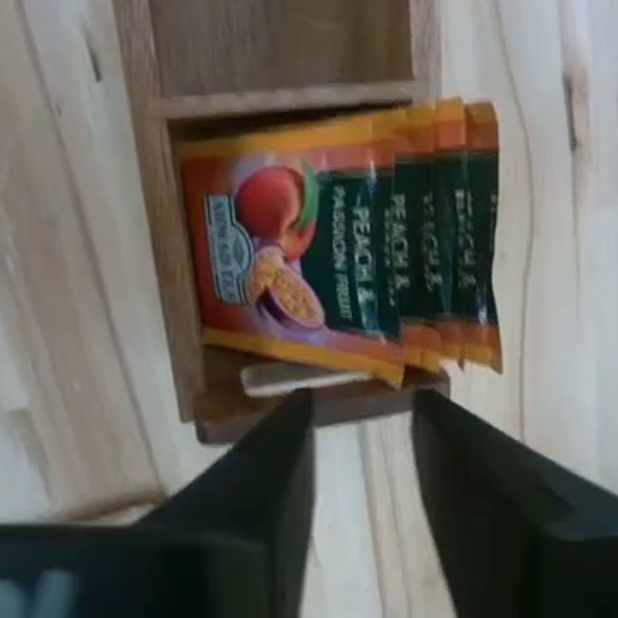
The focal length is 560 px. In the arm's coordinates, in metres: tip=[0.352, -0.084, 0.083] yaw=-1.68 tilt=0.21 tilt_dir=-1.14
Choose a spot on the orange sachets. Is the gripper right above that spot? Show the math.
Orange sachets: at (344, 239)
Spot straight below the gripper: (329, 353)
Gap right in the image ≈ 0.003 m
Gap up in the image ≈ 0.028 m
Image right, in the arm's axes = (cos(yaw), sin(yaw)) = (cos(-1.68), sin(-1.68)) = (-0.109, -0.994)
Image up, in the arm's axes = (-sin(yaw), cos(yaw)) = (0.994, -0.109)
Move = gap right × image right + gap up × image up = 0.003 × (-0.109, -0.994) + 0.028 × (0.994, -0.109) = (0.028, -0.006) m
New position = tip + move = (0.352, -0.084) + (0.028, -0.006) = (0.380, -0.090) m
Length of the move = √(0.028² + (-0.006)²) = 0.029 m
Lined up (within 0.02 m)? 0.029 ≥ 0.02, so no
